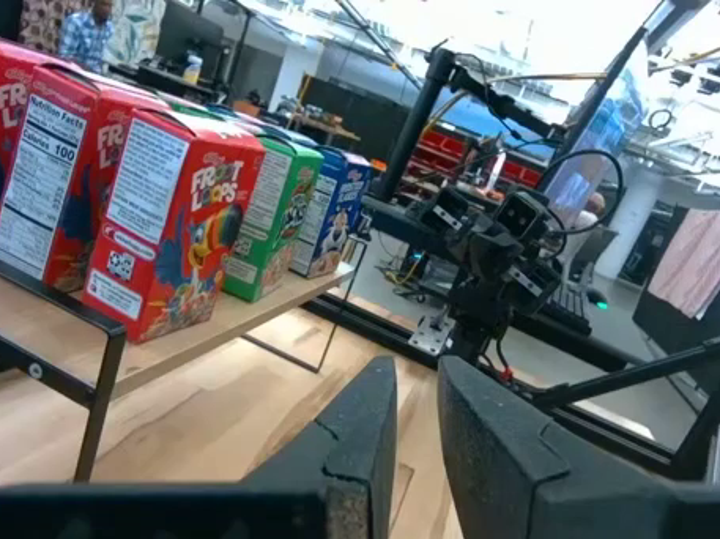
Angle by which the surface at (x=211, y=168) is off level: 88 degrees
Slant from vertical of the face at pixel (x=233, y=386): 90 degrees
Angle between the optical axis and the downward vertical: 75 degrees
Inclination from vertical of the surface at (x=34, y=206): 1 degree
